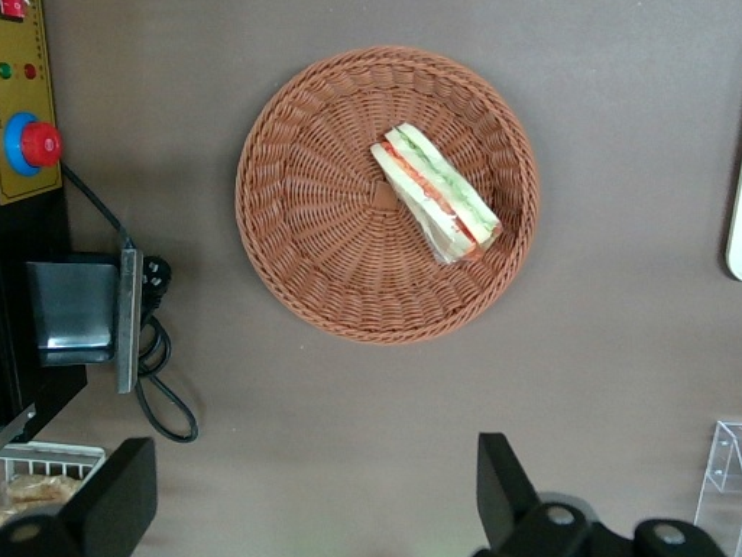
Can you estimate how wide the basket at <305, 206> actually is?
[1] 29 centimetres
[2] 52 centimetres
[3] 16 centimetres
1
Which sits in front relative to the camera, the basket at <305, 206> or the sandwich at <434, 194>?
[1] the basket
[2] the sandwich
2
